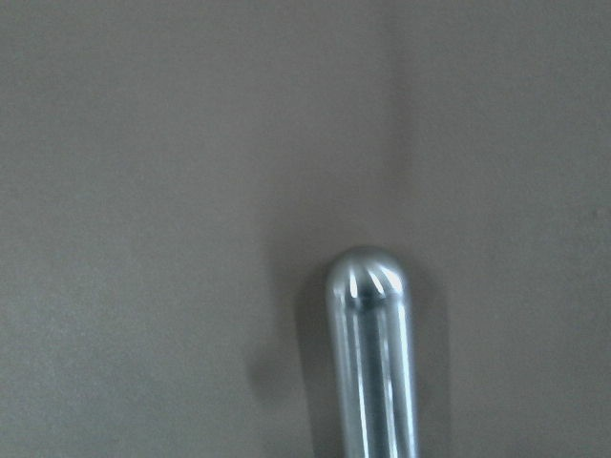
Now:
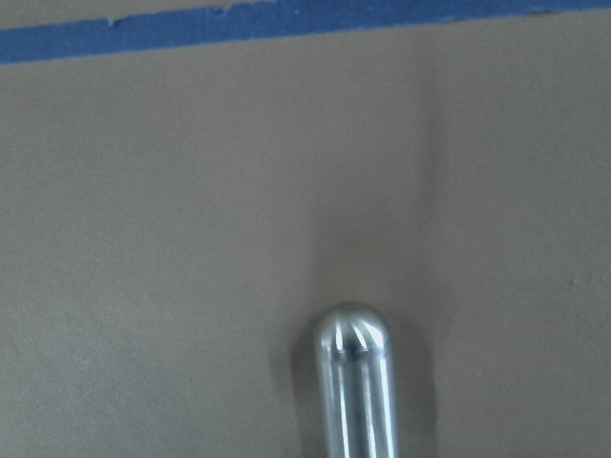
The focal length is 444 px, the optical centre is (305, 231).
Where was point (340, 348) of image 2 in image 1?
[355, 296]
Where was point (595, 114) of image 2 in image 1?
out of view
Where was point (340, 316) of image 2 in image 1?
[353, 261]
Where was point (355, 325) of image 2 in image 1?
[371, 270]
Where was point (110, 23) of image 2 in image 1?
out of view
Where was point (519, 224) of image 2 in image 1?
[543, 151]
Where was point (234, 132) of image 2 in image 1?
[218, 53]
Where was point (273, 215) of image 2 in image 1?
[268, 153]
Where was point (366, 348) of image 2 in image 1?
[383, 295]
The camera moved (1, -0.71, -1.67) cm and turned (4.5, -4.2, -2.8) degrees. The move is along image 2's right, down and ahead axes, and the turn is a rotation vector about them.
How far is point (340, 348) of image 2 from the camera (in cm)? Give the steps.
In image 1: (355, 296)
Lens distortion: small
With the camera's turn undone = (355, 296) rotated by (-4.5, 4.2, 2.8) degrees = (385, 336)
Disparity in x = 385 − 340 = 45 px
Pixels from centre = 385 − 305 = 80 px
Depth = (focal length × move right − pixels from centre × move ahead) / disparity = (444 × 1 − 80 × (-1.67)) / 45 = (444 − (-133.6)) / 45 = 577.6 / 45 = 12.8 cm
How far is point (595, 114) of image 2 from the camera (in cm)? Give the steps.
In image 1: out of view, so can't triangulate
Estimated depth ≈ 12.4 cm
